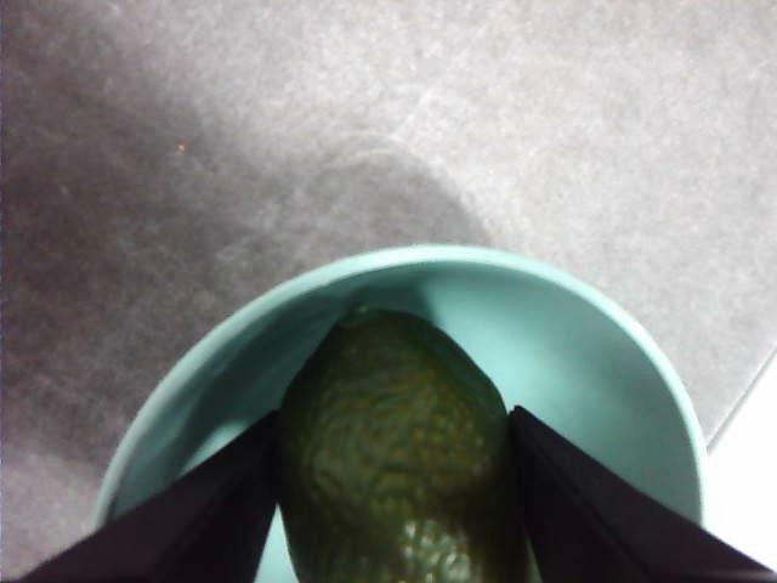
Check whether the avocado at (396, 454) sits less than 1 cm away from the jaw tips. No.
